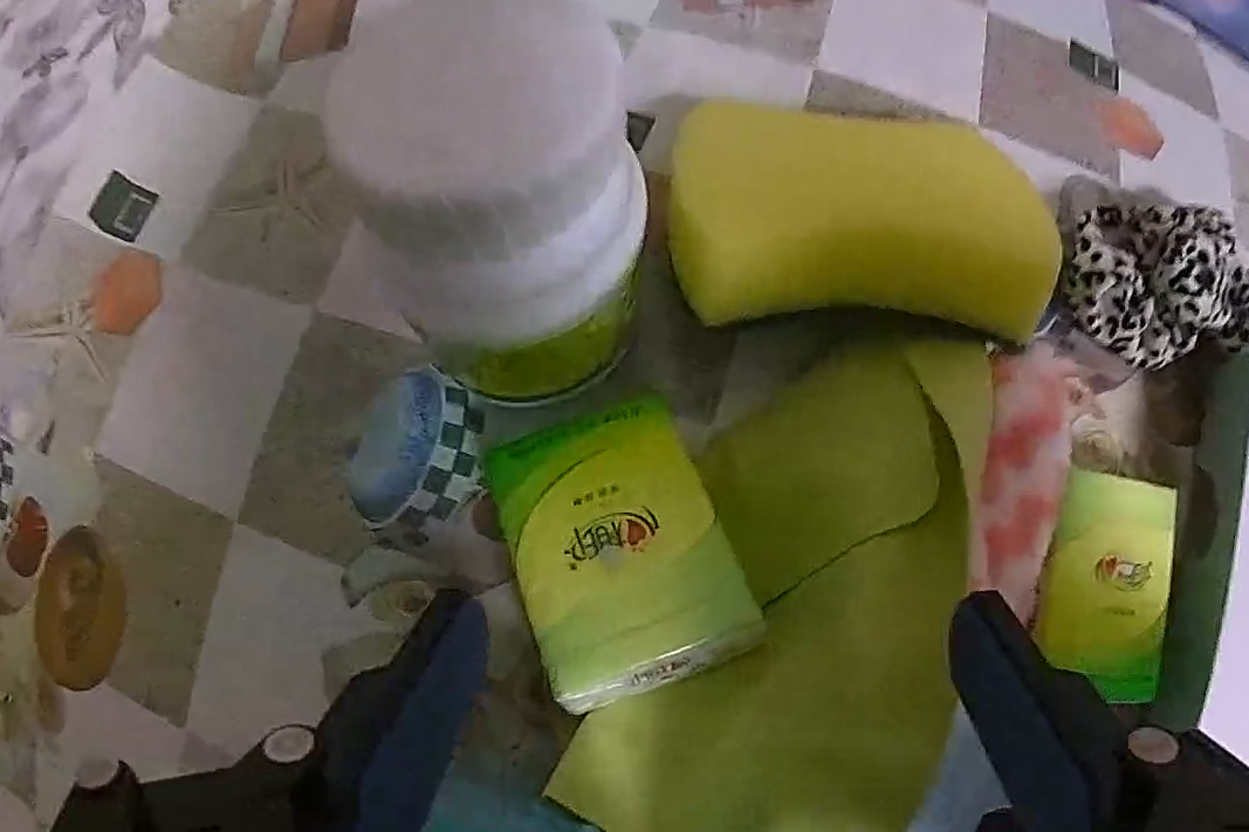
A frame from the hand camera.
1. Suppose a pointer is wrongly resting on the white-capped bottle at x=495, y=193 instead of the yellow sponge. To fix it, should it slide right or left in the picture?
right
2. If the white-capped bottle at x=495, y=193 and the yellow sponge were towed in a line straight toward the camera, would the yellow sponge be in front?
no
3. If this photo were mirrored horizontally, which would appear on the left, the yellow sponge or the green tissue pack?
the yellow sponge
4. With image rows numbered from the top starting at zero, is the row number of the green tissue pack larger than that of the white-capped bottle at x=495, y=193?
yes
